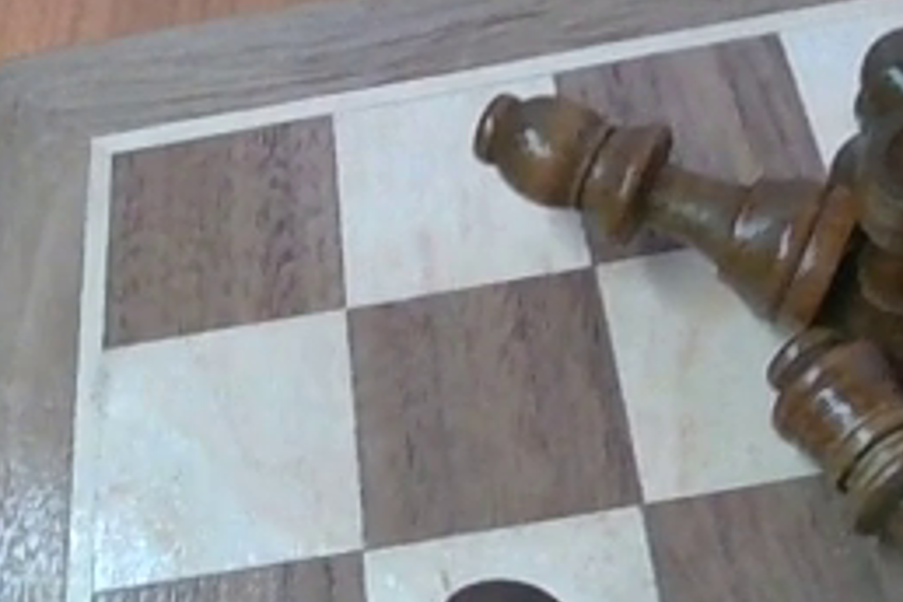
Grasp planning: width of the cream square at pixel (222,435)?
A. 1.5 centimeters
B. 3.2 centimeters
B
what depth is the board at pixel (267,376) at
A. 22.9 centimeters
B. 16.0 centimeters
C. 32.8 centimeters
B
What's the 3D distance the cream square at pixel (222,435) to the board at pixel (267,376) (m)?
0.009 meters
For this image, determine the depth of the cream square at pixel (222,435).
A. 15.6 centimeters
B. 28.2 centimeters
A
